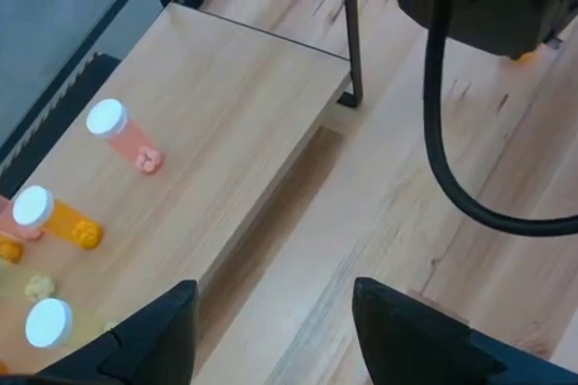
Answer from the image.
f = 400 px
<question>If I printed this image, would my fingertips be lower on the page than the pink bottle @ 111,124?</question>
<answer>yes</answer>
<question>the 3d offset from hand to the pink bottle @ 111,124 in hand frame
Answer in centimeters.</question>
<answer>left: 9.2 centimetres, up: 2.9 centimetres and forward: 16.8 centimetres</answer>
